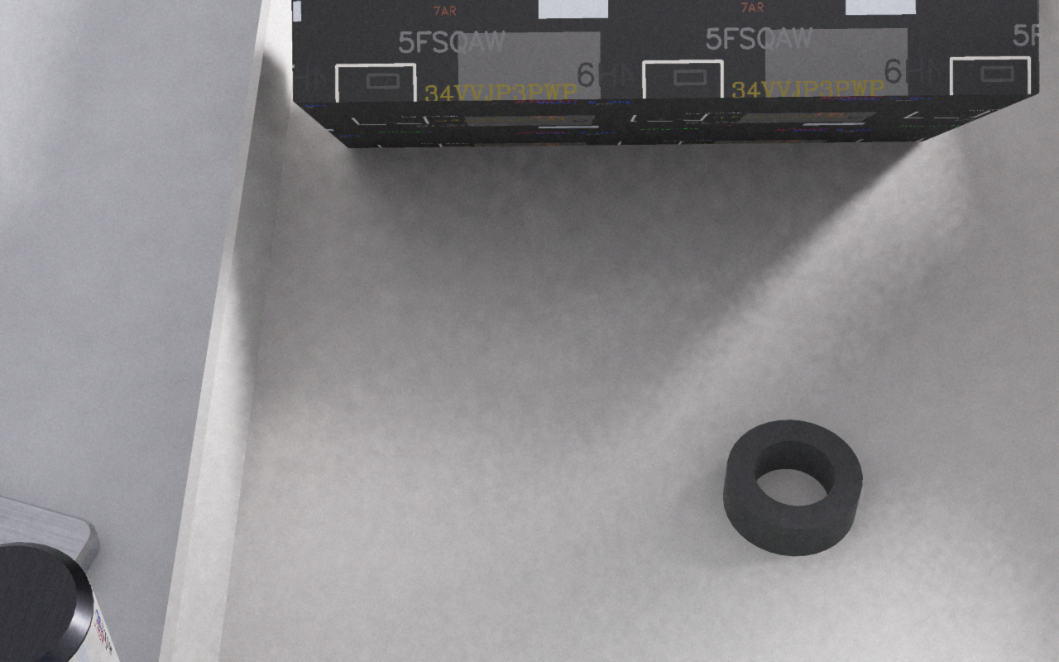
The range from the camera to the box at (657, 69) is 64 centimeters.
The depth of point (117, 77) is 86 centimeters.
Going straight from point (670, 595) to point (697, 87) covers 20 centimeters.
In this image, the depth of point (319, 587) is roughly 66 centimeters.
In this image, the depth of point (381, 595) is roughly 65 centimeters.
